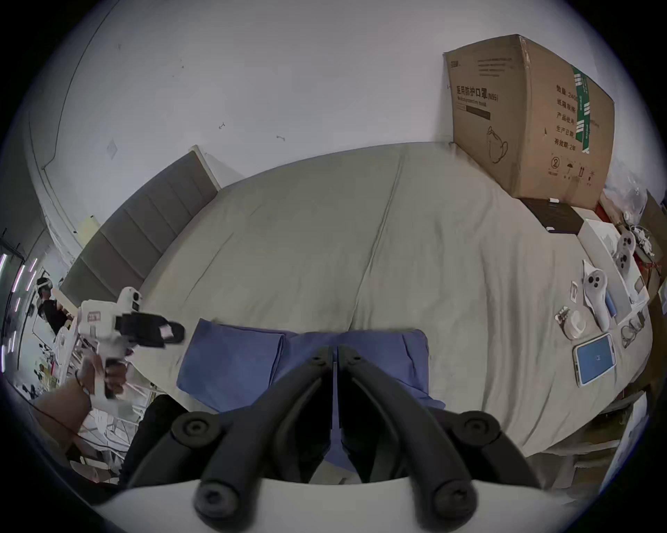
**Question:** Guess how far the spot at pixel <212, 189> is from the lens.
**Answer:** ~111.3 centimetres

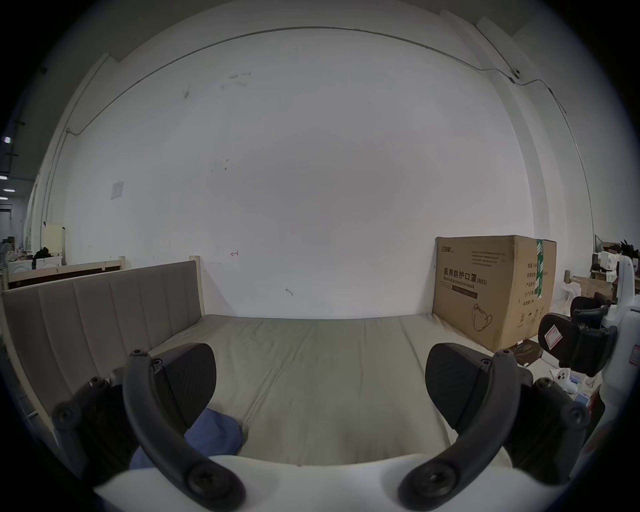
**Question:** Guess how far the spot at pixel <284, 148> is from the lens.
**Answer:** ~102.9 centimetres

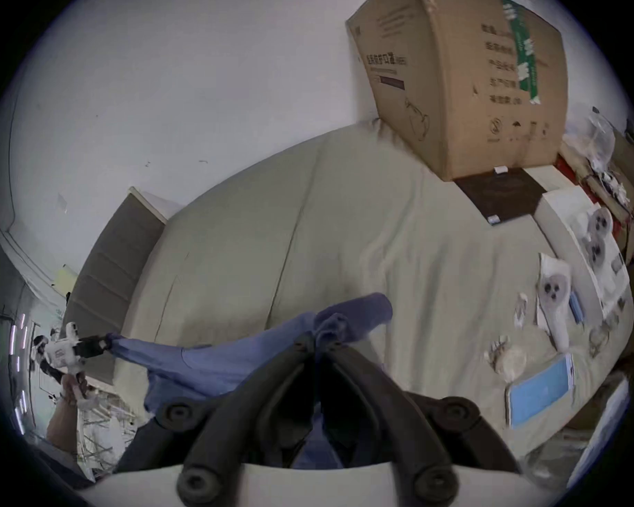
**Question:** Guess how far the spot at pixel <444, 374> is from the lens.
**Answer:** ~20.5 centimetres

